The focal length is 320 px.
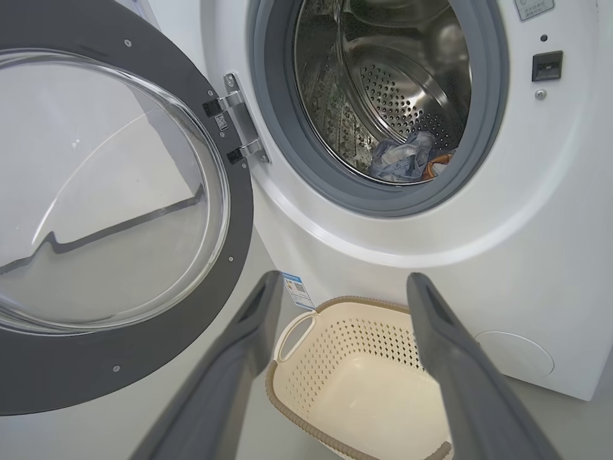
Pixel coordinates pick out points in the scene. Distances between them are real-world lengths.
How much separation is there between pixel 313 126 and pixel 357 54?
251 mm

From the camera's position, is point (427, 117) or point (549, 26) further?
point (427, 117)

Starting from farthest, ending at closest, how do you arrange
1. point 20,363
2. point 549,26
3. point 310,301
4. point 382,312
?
point 310,301, point 382,312, point 20,363, point 549,26

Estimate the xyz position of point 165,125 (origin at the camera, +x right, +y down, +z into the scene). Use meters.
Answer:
(-0.184, -0.136, 0.422)

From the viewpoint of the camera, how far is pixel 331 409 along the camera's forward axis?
0.52m

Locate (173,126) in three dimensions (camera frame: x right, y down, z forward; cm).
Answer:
(-17.5, -13.8, 42.8)

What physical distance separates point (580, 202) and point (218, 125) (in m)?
0.44

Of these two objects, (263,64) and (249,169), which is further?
(249,169)

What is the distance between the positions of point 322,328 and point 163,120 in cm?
40.3

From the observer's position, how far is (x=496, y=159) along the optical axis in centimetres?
29.6

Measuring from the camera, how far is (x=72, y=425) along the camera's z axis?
27.30 inches

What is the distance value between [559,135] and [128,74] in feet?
1.51

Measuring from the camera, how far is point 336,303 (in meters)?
0.54

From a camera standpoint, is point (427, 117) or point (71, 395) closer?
point (71, 395)

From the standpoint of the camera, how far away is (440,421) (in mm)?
440

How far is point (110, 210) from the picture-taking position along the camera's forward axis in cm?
40.9

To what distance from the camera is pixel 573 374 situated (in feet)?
1.17

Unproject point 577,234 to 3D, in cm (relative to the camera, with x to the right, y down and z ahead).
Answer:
(25.6, 0.5, 26.7)

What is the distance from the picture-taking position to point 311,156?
0.48m

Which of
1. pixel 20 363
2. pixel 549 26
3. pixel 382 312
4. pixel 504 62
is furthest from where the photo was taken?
pixel 382 312

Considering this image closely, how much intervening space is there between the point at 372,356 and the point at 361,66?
1.905 feet

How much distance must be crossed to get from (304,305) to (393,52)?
1.839 ft

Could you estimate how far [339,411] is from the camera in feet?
1.70
